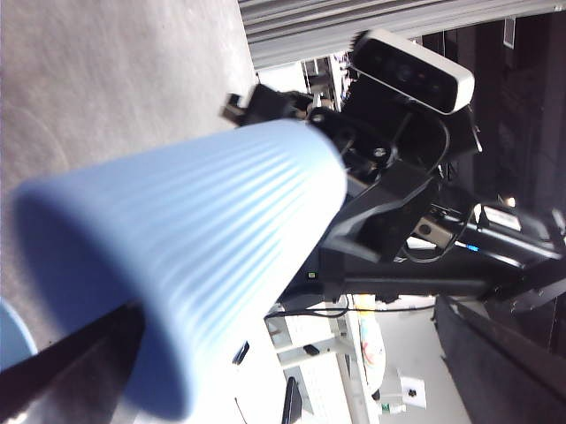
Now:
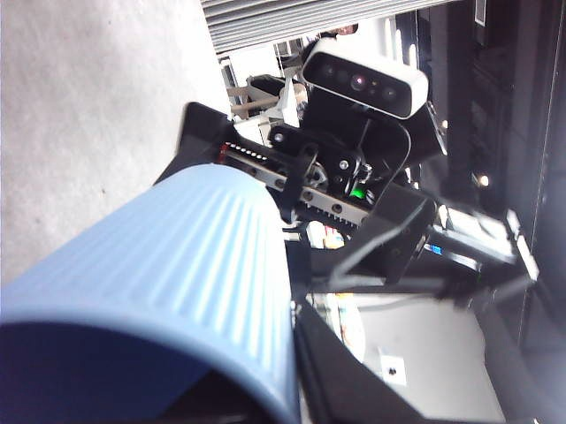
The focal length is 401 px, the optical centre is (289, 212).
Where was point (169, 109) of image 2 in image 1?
[211, 112]
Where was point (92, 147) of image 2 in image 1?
[145, 140]
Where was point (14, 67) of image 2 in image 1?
[83, 59]
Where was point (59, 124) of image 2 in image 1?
[118, 115]
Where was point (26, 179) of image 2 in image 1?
[89, 163]
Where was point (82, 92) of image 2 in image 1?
[138, 88]
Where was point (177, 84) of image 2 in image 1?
[218, 89]
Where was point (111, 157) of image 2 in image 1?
hidden
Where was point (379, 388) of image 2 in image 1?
on the gripper
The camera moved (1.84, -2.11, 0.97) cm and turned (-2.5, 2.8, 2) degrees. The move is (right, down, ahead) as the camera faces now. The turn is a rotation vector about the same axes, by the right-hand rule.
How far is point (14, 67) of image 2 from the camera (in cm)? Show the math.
In image 1: (83, 59)
Lens distortion: small
Without the rotation = (83, 59) rotated by (2.5, -2.8, -2) degrees = (48, 42)
Shift in x = 48 - 14 = 34 px
Pixels from centre = 48 - 289 = -241 px
Depth = (focal length * move right - pixels from centre * move ahead) / shift = (401 * 1.84 - (-241) * 0.97) / 34 = (737.84 - (-233.77)) / 34 = 971.61 / 34 = 28.6 cm
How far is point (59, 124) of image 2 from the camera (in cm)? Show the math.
In image 1: (118, 115)
Lens distortion: small
Without the rotation = (118, 115) rotated by (2.5, -2.8, -2) degrees = (88, 100)
Shift in x = 88 - 59 = 29 px
Pixels from centre = 88 - 289 = -201 px
Depth = (focal length * move right - pixels from centre * move ahead) / shift = (401 * 1.84 - (-201) * 0.97) / 29 = (737.84 - (-194.97)) / 29 = 932.81 / 29 = 32.2 cm
